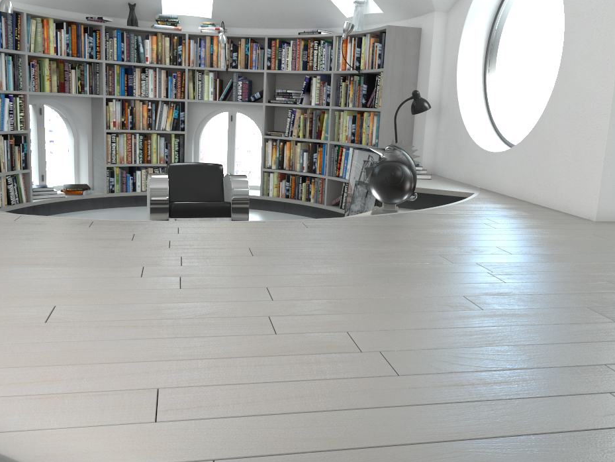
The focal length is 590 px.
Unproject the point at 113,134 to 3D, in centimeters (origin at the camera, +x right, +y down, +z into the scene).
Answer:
(-221, -110, 665)

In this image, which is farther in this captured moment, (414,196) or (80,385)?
(414,196)

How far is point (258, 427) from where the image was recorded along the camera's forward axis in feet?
3.56

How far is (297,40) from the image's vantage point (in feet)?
21.6

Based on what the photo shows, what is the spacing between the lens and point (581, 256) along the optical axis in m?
2.54

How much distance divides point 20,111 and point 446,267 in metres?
4.98

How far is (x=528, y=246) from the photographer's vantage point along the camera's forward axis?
106 inches

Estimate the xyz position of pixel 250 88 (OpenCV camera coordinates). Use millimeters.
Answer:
(-688, -1719, 7030)

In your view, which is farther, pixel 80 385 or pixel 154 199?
pixel 154 199

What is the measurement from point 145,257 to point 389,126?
3909 millimetres

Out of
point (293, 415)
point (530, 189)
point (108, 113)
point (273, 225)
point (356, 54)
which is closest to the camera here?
point (293, 415)

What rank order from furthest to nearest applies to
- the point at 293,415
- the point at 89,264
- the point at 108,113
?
the point at 108,113, the point at 89,264, the point at 293,415

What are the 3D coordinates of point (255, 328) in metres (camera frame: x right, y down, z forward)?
(-0.14, 0.26, 1.56)

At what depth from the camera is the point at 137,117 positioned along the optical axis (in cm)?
677

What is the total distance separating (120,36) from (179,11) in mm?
804

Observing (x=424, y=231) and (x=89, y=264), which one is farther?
(x=424, y=231)

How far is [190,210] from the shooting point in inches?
191

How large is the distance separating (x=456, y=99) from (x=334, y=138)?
1705mm

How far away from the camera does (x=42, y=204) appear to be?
241 inches

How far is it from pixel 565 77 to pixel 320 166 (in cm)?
333

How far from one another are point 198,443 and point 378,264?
133cm

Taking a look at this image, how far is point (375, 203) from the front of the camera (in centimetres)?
559

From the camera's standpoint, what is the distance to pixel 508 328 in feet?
5.42
